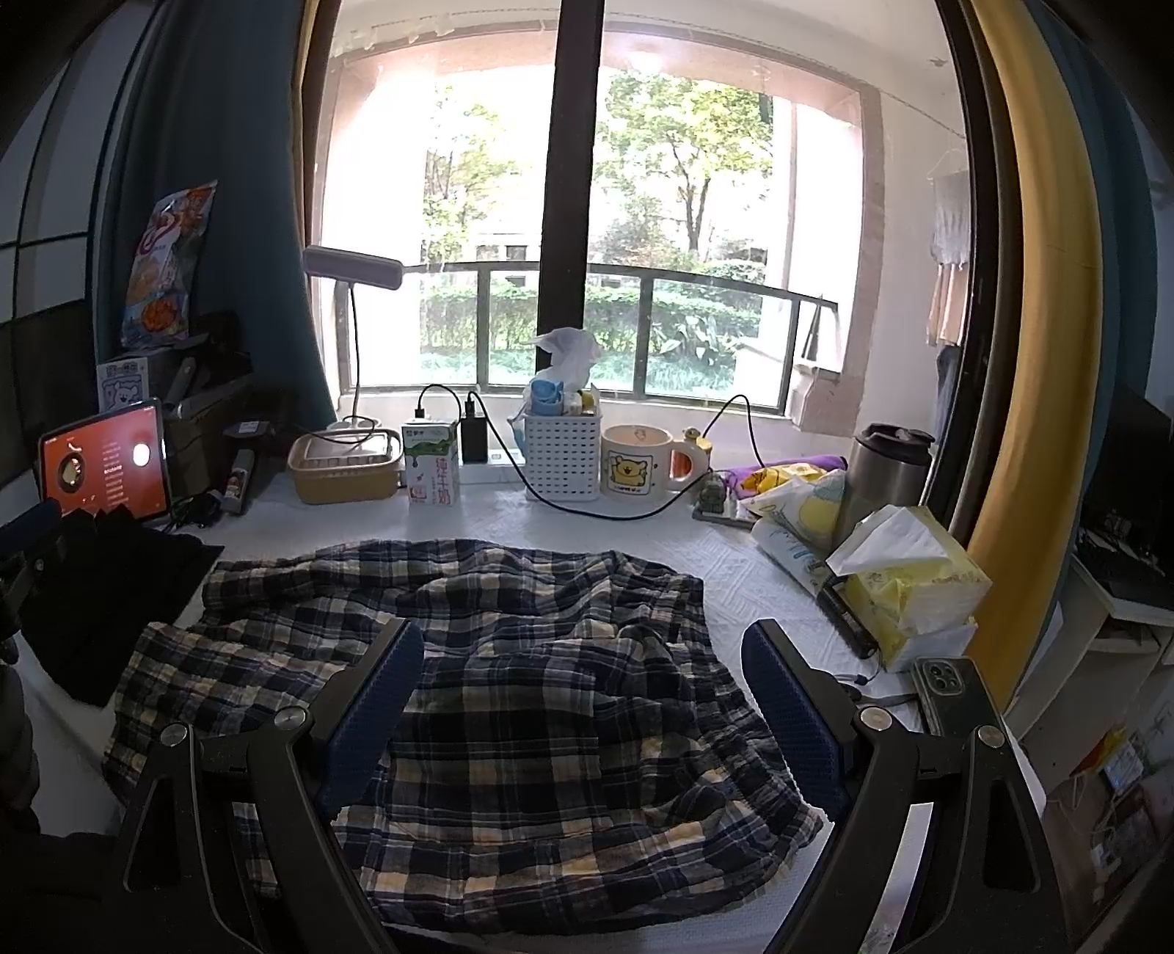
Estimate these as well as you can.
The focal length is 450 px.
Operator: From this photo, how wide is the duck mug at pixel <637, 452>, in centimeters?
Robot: 14.5 centimeters
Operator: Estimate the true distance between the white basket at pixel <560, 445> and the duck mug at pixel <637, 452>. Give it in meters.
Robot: 0.097 meters
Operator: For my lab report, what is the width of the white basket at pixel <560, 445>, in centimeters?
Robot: 9.2 centimeters
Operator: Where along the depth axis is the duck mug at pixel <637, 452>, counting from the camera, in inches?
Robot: 22.1 inches
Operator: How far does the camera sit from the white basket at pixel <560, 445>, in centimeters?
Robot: 55.4 centimeters
